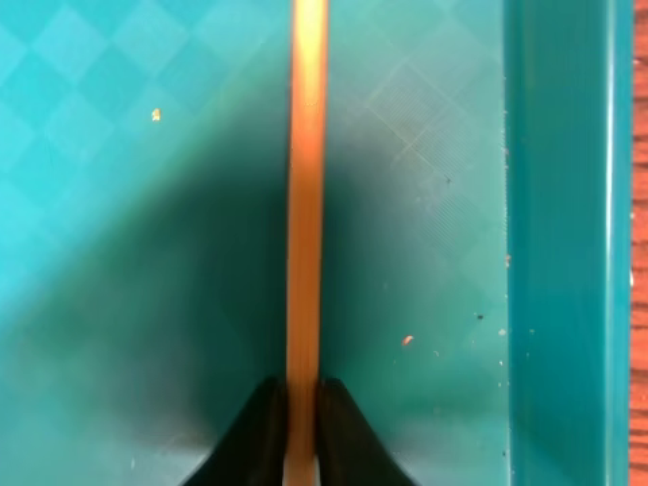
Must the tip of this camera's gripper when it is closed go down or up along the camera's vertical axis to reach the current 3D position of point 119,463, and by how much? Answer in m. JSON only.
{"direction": "down", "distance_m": 0.018}

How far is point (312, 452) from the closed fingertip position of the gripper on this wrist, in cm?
1.2

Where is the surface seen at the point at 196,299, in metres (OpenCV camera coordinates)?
(-0.028, 0.012, 0.096)

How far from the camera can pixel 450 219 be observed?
3.78 inches

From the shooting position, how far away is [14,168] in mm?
93

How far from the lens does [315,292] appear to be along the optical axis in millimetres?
95

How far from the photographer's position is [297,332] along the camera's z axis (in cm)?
9.6

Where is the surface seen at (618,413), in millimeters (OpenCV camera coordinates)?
(56, 32, 86)

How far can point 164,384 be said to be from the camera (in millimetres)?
98

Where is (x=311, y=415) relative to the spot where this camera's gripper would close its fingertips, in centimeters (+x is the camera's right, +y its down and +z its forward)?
(0.3, 0.3, 0.1)

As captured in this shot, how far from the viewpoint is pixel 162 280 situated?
0.10 meters

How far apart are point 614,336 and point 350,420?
52mm

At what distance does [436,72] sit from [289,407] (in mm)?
78

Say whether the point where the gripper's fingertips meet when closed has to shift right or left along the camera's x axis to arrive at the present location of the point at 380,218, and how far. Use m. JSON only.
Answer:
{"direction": "right", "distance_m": 0.018}

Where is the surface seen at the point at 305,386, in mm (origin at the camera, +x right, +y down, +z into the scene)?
(-4, 31, 96)

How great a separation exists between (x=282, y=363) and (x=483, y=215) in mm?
55

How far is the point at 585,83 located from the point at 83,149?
0.10 metres

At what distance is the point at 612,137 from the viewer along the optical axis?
0.08 m

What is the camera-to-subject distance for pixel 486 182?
95 millimetres

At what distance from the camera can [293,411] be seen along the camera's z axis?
96 mm

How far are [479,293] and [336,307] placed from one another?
1.23 inches

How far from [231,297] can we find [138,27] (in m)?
0.06
